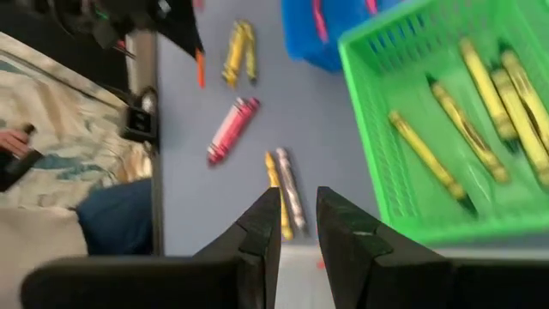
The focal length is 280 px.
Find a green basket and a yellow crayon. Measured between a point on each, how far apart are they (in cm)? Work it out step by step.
Green basket: pixel (401, 46), depth ≈ 21.3 cm
Yellow crayon: pixel (483, 151), depth ≈ 18.0 cm
Offset across the image ≈ 9.0 cm
Depth offset = 21.3 - 18.0 = 3.3 cm
Total distance = √(offset across the image² + depth offset²) = √(9.0² + 3.3²) = 9.6 cm
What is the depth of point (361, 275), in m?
0.06
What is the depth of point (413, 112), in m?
0.22
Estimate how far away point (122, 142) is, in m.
2.03
